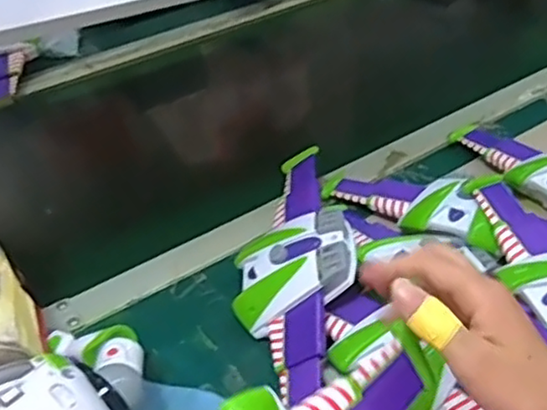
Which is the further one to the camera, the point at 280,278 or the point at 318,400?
the point at 280,278

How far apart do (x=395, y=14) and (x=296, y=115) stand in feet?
1.256

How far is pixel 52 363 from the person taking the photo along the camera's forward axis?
421mm

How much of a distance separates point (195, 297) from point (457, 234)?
23.8 cm

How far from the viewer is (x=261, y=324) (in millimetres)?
533

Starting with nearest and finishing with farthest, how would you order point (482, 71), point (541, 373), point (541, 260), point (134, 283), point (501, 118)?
point (541, 373) < point (541, 260) < point (134, 283) < point (501, 118) < point (482, 71)

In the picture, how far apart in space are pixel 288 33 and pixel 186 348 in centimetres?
107.4

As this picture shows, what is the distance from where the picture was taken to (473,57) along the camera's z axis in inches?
55.93

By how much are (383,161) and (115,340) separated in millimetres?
363

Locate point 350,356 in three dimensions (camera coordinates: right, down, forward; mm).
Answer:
(58, 114, 485)

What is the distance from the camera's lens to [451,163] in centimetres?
71.2

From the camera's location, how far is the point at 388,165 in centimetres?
71.7

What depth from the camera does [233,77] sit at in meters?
1.591

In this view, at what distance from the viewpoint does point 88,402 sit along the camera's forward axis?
0.412 metres

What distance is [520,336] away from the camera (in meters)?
0.307

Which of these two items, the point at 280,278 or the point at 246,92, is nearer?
the point at 280,278

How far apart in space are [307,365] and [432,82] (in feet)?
3.632

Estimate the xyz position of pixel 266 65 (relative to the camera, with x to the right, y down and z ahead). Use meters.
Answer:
(-0.011, -0.322, 1.563)

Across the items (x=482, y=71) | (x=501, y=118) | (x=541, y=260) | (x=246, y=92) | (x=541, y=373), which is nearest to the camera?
(x=541, y=373)

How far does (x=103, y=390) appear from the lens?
43.8cm

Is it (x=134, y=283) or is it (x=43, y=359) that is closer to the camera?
(x=43, y=359)

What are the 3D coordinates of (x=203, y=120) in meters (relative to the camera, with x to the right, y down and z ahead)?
(-0.168, -0.205, 1.668)

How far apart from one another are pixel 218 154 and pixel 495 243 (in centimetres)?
122.5
